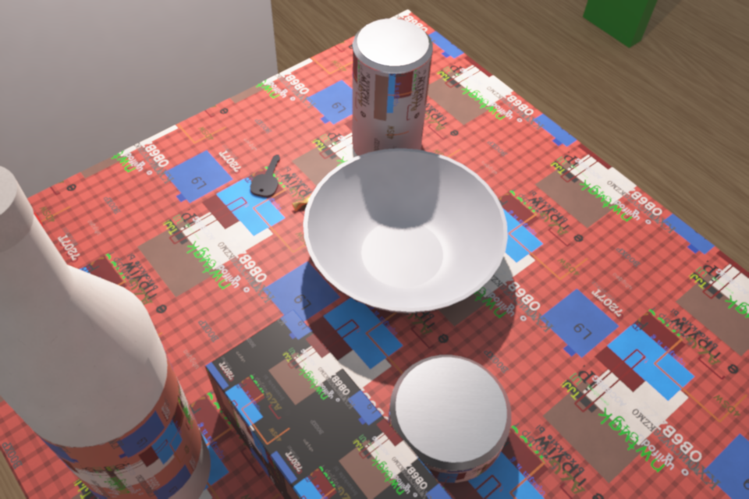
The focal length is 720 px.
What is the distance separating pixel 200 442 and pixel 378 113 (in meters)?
0.30

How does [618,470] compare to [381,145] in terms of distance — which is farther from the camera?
[381,145]

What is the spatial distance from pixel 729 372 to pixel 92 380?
0.47m

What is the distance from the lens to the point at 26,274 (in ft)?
0.92

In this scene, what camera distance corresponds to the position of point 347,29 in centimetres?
205.6

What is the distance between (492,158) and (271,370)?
0.32 meters

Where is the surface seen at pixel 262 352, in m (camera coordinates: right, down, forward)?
(-0.074, 0.068, 0.481)

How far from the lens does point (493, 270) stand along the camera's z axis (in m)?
0.56

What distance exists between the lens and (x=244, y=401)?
461 millimetres

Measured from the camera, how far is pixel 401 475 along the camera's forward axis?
17.17 inches

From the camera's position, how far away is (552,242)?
62.9cm

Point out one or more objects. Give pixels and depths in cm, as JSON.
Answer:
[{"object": "can", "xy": [389, 86], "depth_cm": 58.6}]

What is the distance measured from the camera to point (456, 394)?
0.51 meters

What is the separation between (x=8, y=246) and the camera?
0.872 ft

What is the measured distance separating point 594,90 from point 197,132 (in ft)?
4.90

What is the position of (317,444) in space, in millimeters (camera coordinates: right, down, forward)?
(-35, 120, 446)

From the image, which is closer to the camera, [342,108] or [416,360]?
[416,360]

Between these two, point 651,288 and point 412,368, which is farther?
point 651,288
